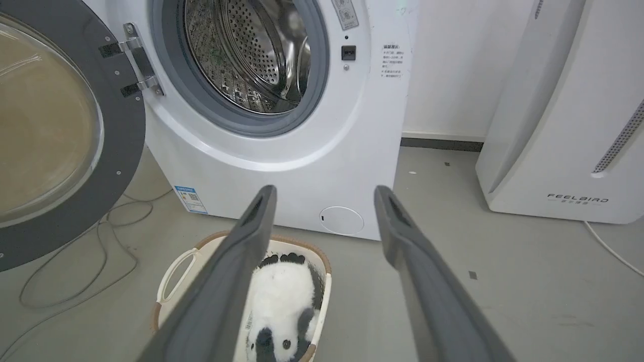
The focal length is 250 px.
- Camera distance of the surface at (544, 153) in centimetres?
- 55.5 cm
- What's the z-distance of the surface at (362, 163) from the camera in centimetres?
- 49.9 cm
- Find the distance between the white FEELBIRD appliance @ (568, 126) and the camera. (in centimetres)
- 50.0 cm
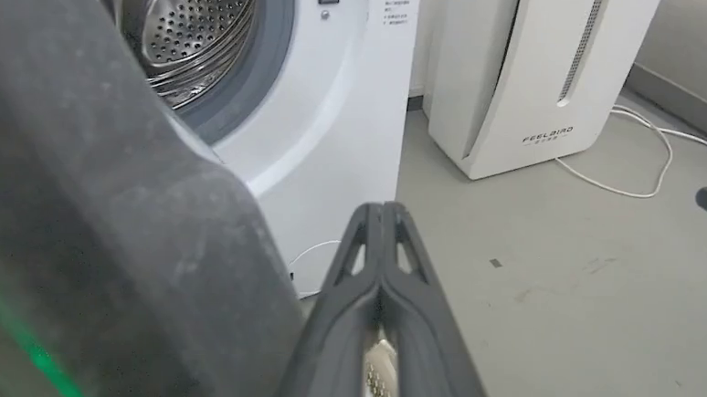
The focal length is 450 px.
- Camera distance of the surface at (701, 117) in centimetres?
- 113.3 cm
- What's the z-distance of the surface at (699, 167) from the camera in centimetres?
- 106.1 cm
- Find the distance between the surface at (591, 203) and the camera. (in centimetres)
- 95.5 cm
